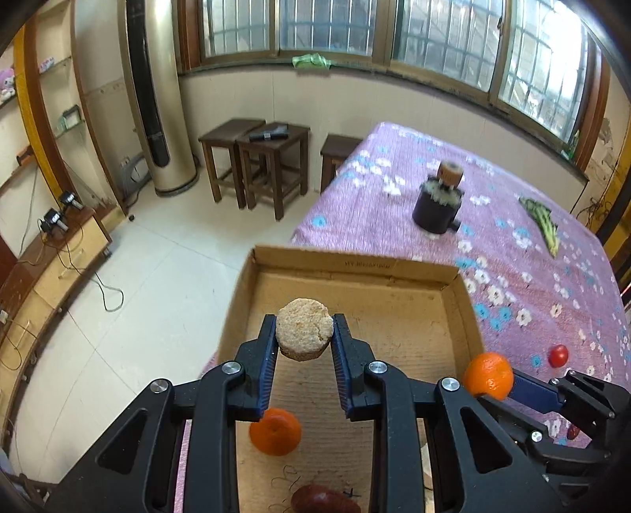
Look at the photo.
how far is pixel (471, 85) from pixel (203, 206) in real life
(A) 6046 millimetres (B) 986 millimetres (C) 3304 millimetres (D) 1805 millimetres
(D)
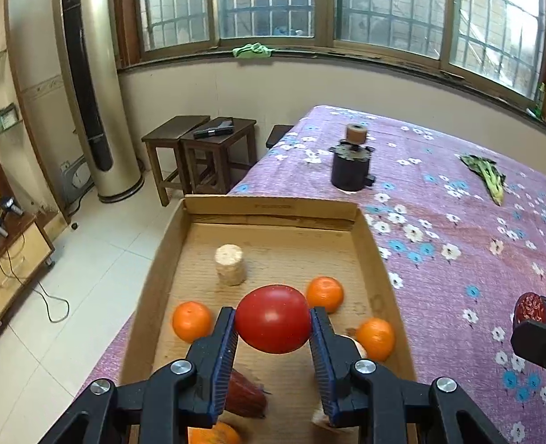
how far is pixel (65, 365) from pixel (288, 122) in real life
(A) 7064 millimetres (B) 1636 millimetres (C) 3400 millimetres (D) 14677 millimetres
(B)
